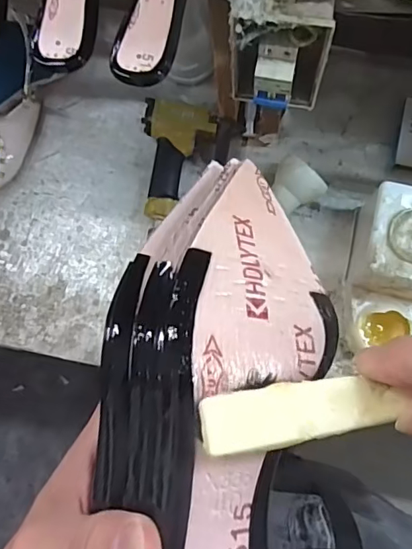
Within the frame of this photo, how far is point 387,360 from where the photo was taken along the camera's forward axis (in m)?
0.17

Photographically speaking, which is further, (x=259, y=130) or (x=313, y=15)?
(x=259, y=130)

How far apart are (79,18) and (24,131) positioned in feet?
1.08

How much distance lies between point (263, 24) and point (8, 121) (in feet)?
1.40

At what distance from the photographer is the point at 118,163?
0.71 metres

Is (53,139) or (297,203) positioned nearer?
(297,203)

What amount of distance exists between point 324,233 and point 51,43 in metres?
0.42

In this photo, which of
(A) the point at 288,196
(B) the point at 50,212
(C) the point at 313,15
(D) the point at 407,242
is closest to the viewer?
(C) the point at 313,15

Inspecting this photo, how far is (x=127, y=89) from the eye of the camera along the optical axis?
2.351ft

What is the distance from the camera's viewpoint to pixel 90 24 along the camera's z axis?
407 millimetres

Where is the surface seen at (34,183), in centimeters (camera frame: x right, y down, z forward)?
(-24.6, -13.2, 71.4)

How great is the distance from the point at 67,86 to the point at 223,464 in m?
0.70

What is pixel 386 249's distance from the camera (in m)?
0.54

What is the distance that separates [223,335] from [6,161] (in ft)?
1.99

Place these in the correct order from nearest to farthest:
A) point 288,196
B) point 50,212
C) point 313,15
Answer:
1. point 313,15
2. point 288,196
3. point 50,212

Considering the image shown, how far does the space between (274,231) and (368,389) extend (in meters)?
0.09

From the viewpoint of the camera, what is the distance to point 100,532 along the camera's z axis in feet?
0.61

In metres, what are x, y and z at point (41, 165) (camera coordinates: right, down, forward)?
(-0.239, -0.160, 0.724)

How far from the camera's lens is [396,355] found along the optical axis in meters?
0.17

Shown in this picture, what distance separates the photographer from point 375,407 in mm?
177

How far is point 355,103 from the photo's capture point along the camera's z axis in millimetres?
688

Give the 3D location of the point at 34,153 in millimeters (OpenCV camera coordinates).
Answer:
(-251, -178, 725)

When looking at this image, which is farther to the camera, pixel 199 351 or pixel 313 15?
pixel 313 15
